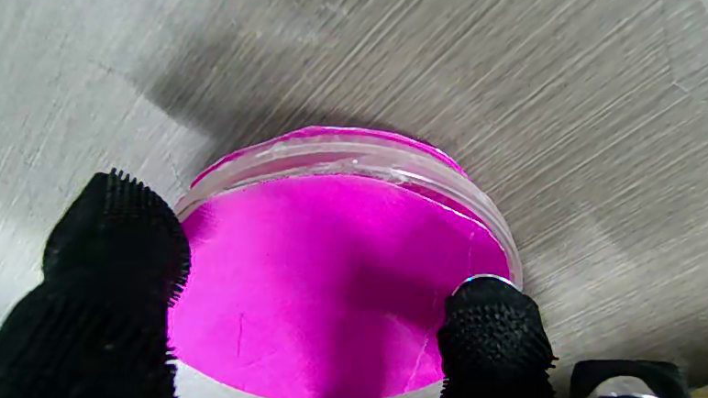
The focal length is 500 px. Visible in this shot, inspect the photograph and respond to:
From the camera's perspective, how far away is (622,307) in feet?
0.447

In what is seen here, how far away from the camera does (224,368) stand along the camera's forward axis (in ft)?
0.406

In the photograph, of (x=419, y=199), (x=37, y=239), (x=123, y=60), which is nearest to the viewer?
(x=419, y=199)

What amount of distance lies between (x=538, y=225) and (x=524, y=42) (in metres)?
0.047

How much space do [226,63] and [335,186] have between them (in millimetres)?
40

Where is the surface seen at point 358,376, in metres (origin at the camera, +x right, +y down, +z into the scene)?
(0.001, 0.045, 0.123)

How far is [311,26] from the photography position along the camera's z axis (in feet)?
0.345

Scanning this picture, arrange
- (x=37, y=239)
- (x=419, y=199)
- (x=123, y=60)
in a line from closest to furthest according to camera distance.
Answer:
1. (x=419, y=199)
2. (x=123, y=60)
3. (x=37, y=239)

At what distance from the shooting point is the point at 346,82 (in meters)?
0.111

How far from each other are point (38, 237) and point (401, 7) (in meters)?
0.129

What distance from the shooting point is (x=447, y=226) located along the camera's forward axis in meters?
0.099

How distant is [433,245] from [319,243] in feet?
0.076

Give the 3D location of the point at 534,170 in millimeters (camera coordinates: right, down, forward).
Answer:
(42, -7, 116)

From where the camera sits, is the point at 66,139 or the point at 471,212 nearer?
the point at 471,212

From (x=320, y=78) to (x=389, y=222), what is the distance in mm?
36

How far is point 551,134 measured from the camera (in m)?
0.109

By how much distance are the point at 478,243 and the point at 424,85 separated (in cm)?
3.5

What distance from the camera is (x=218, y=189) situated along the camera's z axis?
0.331ft

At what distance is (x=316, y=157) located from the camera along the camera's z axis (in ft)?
0.329

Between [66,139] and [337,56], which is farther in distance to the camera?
[66,139]

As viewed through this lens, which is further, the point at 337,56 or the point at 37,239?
the point at 37,239

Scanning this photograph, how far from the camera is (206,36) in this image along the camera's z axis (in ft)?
0.364

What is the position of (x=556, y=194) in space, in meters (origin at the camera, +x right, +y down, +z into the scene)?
(0.049, -0.001, 0.118)
